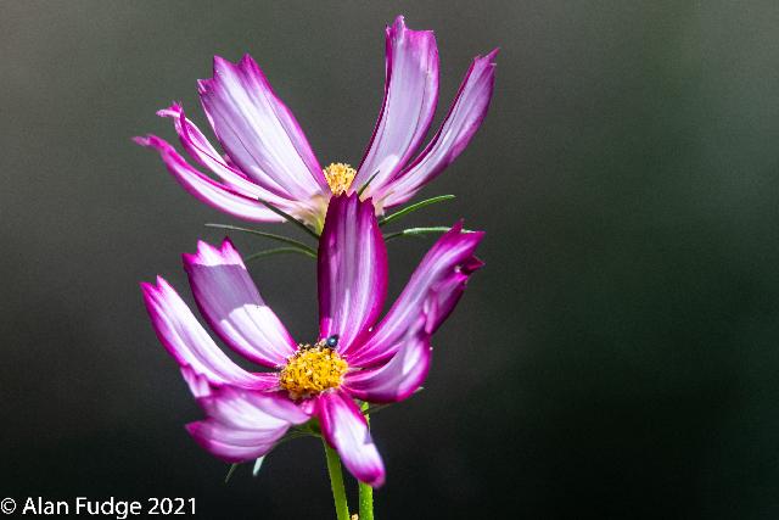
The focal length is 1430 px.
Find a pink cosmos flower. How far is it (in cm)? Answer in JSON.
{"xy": [290, 155], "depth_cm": 28.6}
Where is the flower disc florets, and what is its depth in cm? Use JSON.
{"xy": [312, 370], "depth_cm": 26.8}
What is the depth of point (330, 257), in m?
0.266
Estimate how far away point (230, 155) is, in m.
0.281
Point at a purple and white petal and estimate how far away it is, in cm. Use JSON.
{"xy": [402, 105], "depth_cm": 27.8}
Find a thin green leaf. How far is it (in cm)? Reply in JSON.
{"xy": [264, 235], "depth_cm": 26.8}
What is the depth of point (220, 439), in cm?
22.7
